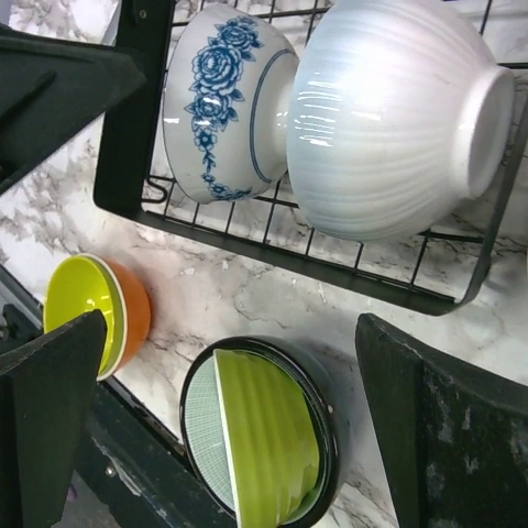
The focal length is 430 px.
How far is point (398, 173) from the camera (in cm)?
17.7
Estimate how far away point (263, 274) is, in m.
0.344
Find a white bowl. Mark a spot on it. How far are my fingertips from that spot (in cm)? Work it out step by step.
Where the fingertips would meet: pixel (227, 323), depth: about 14.9 cm
White bowl: pixel (400, 116), depth: about 17.2 cm
Ahead = object depth - fingertip depth = 17.2 - 14.9 = 2.3 cm
Right of the fingertips: about 6.9 cm
Down from the fingertips: about -8.0 cm
Total distance = sqrt(ahead^2 + right^2 + down^2) = sqrt(2.3^2 + 6.9^2 + (-8.0)^2) = 10.8 cm
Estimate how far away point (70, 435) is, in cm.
12.2
